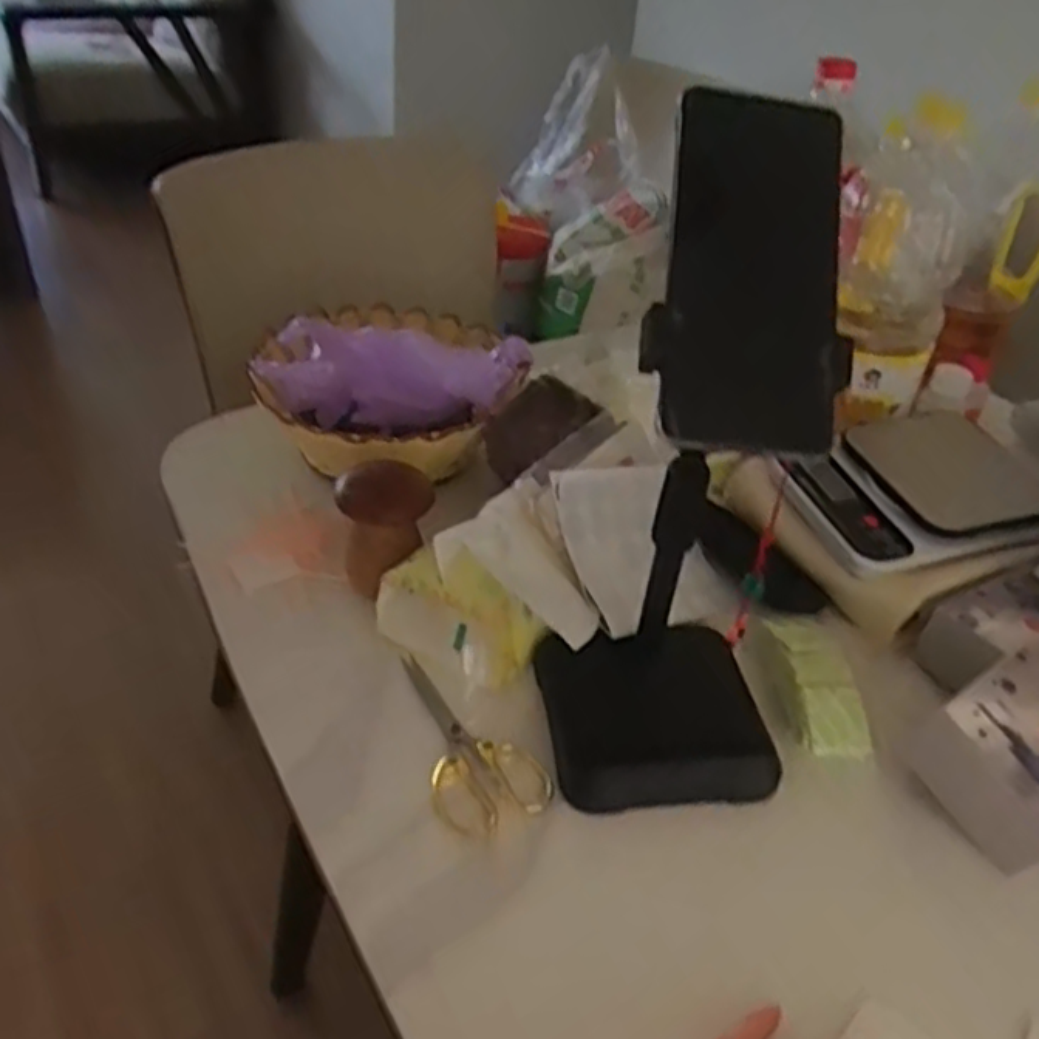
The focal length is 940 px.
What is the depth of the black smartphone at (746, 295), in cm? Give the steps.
Opposite edges: (790, 100), (727, 450)
Physical size parallel to the image plane ≈ 15.2 cm
Apparent size = √((790 − 727)² + (450 − 100)²) = 356 px
Depth = focal length × physical size ÷ apparent size = 940 × 15.2 ÷ 356 = 40.1 cm
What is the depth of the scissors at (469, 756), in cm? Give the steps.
Opposite edges: (403, 666), (554, 791)
Physical size parallel to the image plane ≈ 11.0 cm
Apparent size = √((554 − 403)² + (791 − 666)²) = 196 px
Depth = focal length × physical size ÷ apparent size = 940 × 11.0 ÷ 196 = 52.8 cm
